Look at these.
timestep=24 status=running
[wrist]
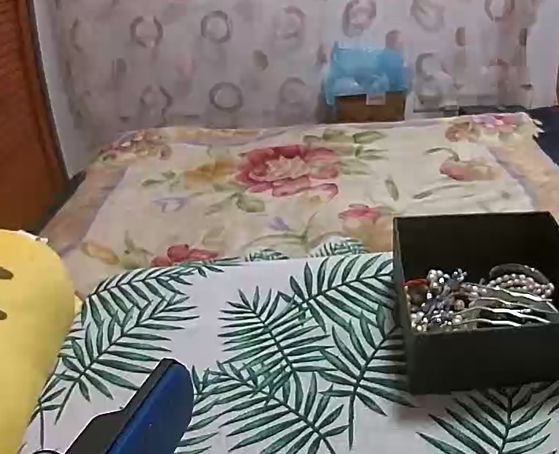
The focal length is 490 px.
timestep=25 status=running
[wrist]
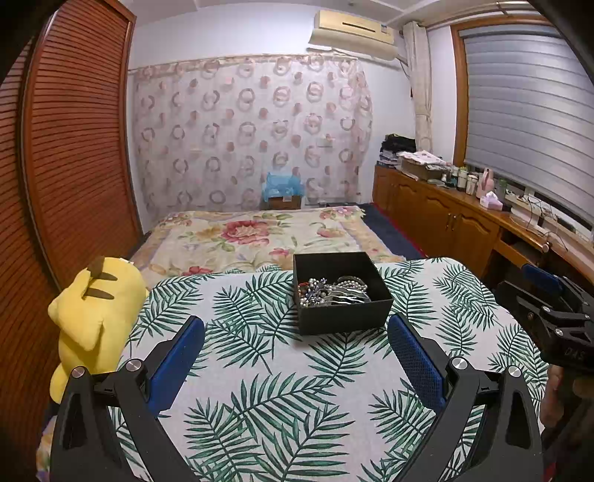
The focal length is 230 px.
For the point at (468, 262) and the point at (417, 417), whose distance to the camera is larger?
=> the point at (468, 262)
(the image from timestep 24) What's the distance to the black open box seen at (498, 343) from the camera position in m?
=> about 0.253 m
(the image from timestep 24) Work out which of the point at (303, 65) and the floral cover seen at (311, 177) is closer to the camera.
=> the floral cover seen at (311, 177)
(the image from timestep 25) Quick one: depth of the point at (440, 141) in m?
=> about 1.673 m
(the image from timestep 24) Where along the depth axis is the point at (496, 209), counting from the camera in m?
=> about 0.977 m
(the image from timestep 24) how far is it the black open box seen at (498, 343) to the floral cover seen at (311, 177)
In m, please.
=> about 0.971 m
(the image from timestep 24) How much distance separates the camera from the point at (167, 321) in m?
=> about 0.380 m
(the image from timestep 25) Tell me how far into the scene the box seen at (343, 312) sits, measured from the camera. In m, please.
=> about 0.283 m
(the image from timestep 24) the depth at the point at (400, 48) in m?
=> about 2.035 m
